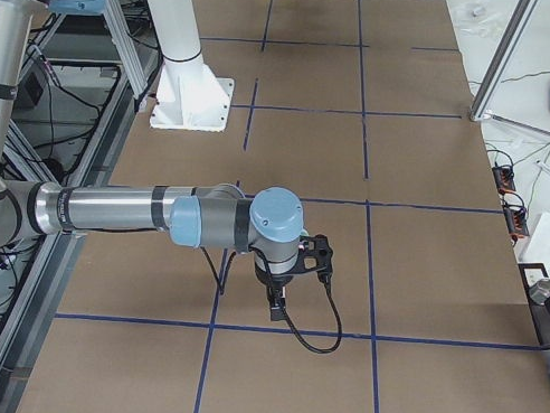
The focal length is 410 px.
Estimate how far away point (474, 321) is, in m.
1.031
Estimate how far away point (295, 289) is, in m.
1.080
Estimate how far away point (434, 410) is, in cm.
91.5
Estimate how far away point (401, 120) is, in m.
1.451
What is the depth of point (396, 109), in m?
1.483
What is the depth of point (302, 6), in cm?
187.7
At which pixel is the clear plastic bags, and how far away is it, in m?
(476, 19), 1.954 m
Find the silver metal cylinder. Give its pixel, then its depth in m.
(539, 292), 1.082 m
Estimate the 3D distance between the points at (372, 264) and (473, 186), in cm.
43.6
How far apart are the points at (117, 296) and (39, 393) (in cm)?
26.4
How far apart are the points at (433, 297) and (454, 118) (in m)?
0.702
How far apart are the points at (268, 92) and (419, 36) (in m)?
0.727
